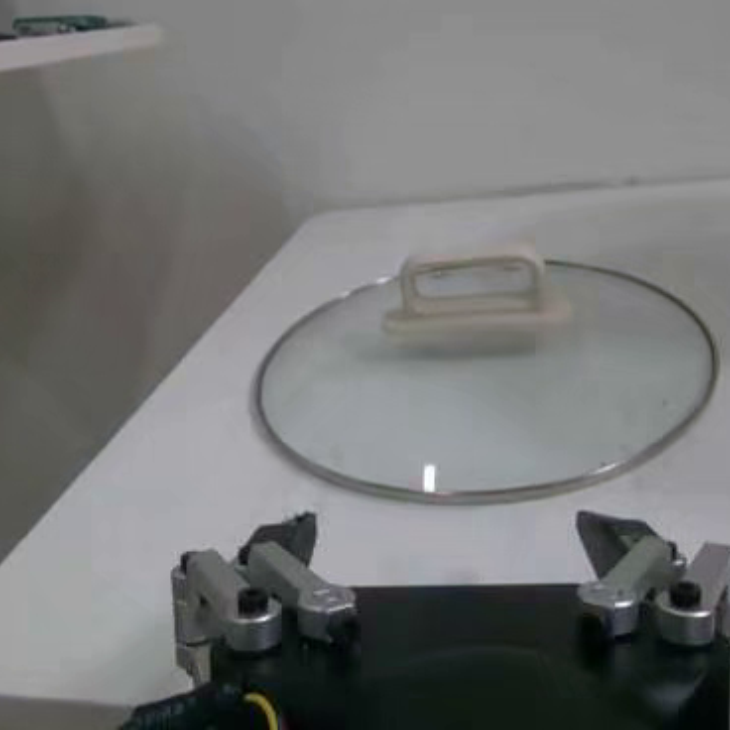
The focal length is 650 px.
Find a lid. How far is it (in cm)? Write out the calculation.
Location: (445, 393)
Edge pixels: (257, 398), (718, 355)
Size in pixels = sqrt((718 - 257)**2 + (398 - 355)**2) = 463 px
Actual size ~ 27.4 cm
Distance from the camera = focal length * actual size / size in pixels = 650 * 27.4 / 463 = 38.5 cm
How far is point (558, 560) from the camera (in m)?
0.27
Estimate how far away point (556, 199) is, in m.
0.67
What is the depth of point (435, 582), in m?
0.26
